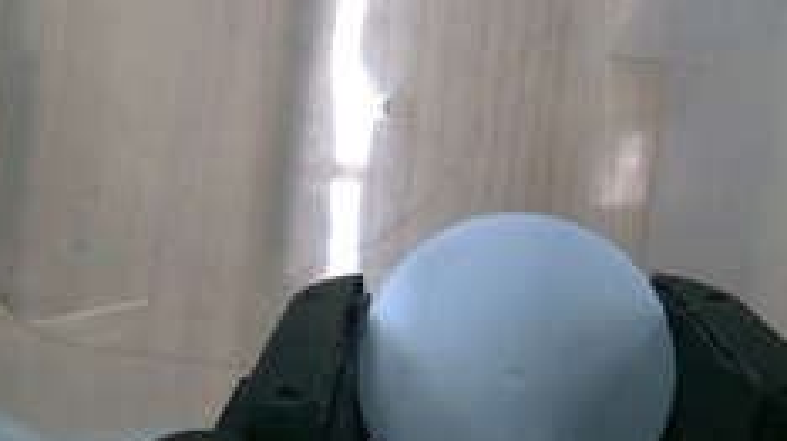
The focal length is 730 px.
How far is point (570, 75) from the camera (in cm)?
18.6
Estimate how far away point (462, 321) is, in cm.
8.7
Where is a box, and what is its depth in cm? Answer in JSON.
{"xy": [105, 112], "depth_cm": 19.1}
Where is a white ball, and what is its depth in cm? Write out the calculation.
Pixel: (516, 368)
Opposite edges: (358, 371), (674, 371)
Size in the image = 674 - 358 = 316 px
Real size ≈ 3.9 cm
Distance from the camera = focal length · real size / size in the image = 730 · 3.9 / 316 = 9.0 cm
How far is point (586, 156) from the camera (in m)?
0.187
